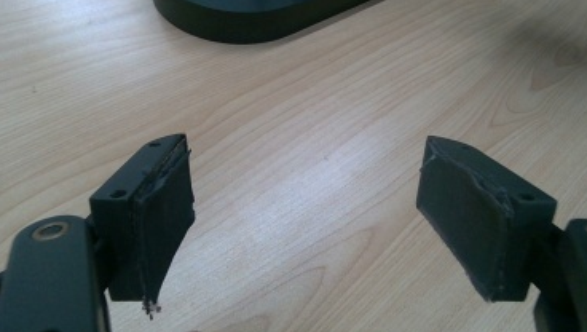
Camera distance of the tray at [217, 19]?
Approximately 0.262 m.
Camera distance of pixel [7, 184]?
Approximately 0.188 m.
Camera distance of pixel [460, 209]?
Approximately 0.089 m.
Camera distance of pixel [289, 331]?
Approximately 0.170 m.
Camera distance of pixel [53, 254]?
Approximately 0.064 m.
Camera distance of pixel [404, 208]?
Approximately 0.217 m.
